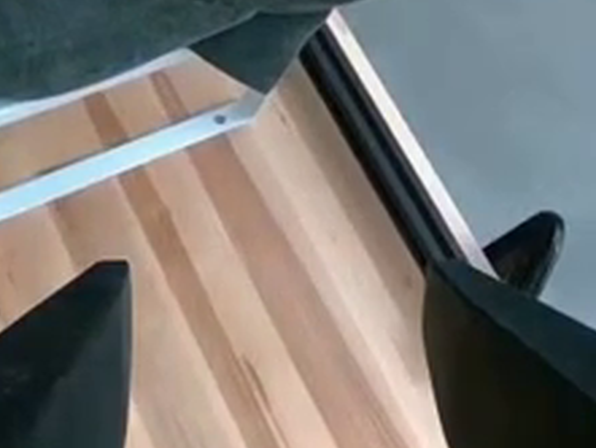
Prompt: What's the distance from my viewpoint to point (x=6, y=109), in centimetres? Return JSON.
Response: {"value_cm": 35.0}

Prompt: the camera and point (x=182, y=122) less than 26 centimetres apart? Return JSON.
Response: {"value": false}

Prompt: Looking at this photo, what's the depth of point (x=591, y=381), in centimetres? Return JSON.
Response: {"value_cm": 7.7}

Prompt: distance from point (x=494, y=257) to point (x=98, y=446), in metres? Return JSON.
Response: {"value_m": 0.477}

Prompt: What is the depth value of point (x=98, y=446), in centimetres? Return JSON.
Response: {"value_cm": 8.5}

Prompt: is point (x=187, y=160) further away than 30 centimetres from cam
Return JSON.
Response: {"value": true}

